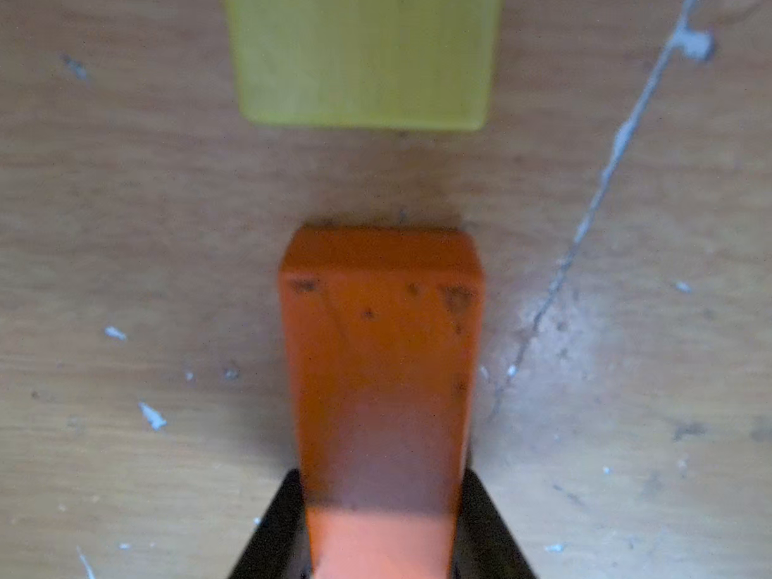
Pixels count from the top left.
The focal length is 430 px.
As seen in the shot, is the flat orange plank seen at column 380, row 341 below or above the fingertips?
Above
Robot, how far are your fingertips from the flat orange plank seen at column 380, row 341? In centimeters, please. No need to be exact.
About 5 cm
